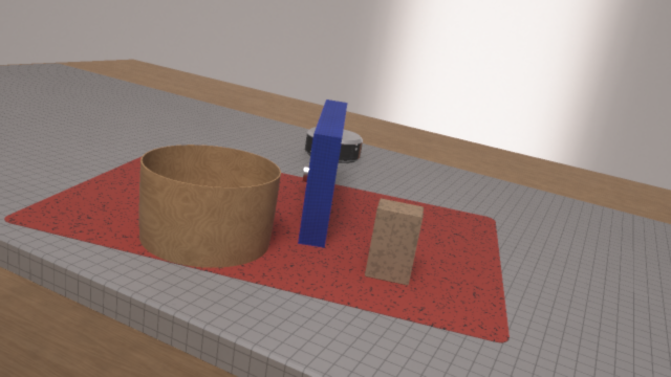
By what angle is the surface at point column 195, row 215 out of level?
About 89°
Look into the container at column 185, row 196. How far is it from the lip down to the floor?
About 0.066 metres
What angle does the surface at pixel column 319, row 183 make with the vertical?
About 0°
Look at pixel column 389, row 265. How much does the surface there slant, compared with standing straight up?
About 0°
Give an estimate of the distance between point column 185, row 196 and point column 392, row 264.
About 0.187 metres
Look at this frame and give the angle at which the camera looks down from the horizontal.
About 18°
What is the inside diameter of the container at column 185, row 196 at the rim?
About 0.121 metres
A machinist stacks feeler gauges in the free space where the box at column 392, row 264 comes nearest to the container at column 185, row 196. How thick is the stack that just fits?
About 0.091 metres
